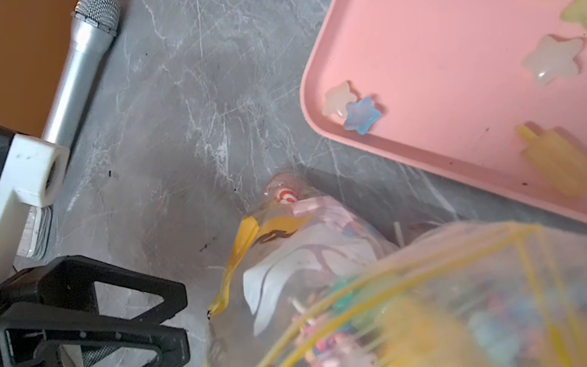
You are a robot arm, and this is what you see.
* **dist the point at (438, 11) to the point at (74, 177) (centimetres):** 38.5
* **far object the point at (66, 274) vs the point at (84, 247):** point at (84, 247)
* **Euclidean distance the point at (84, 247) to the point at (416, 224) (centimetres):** 32.9
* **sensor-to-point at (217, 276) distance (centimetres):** 29.2
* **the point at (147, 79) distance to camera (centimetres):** 39.2
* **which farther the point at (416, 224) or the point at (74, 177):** point at (74, 177)
